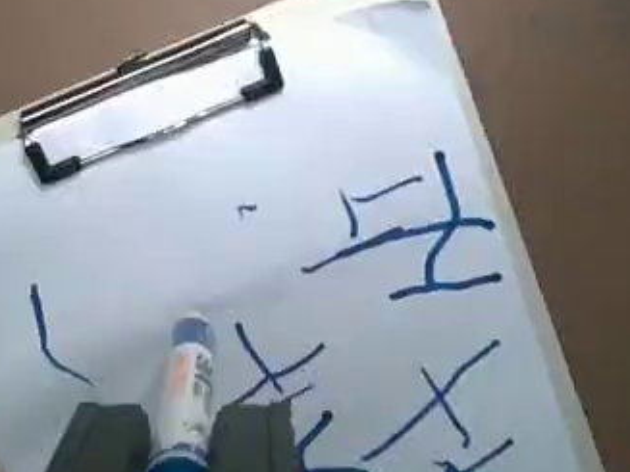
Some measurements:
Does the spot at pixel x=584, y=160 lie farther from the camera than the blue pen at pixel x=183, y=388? yes
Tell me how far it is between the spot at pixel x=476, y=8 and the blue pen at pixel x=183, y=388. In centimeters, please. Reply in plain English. Somewhere around 18.9 cm.
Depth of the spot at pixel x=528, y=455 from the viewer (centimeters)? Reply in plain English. It's roughly 30.9 cm from the lens.
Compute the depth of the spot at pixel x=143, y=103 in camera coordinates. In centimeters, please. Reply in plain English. I'd say 26.2 cm.
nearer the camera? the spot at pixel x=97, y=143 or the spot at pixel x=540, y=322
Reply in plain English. I'd say the spot at pixel x=97, y=143.
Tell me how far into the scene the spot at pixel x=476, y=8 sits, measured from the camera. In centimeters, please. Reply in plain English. It's roughly 27.9 cm from the lens.
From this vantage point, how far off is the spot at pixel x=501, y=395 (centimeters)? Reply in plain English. Around 30.4 cm.
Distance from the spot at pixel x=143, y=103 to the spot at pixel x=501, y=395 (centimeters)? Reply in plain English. It's about 17.8 cm.
